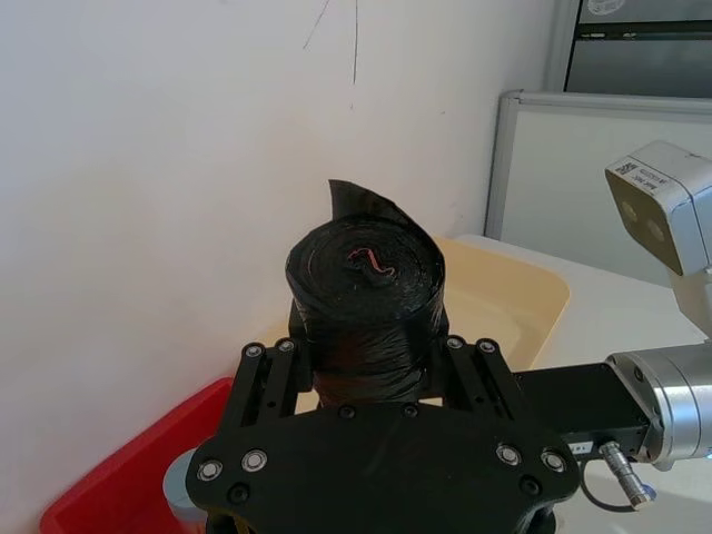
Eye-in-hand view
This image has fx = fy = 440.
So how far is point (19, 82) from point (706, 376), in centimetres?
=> About 40.9 centimetres.
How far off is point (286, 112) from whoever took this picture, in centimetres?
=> About 42.1 centimetres.
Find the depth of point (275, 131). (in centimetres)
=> About 41.9 centimetres.
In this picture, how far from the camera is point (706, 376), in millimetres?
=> About 225 millimetres.
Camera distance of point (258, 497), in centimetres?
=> About 9.6 centimetres.
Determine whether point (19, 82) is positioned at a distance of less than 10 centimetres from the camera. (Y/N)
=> N.
